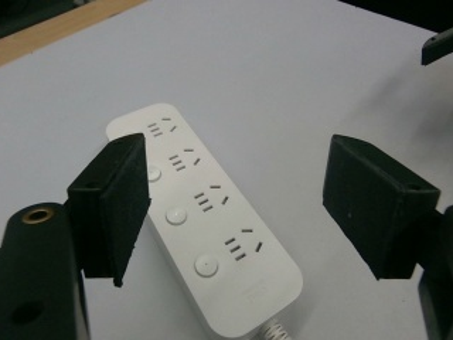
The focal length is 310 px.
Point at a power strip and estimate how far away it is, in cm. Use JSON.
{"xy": [237, 269], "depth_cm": 19.6}
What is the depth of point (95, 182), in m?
0.08
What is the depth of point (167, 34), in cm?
42.1
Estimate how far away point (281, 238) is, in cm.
24.2
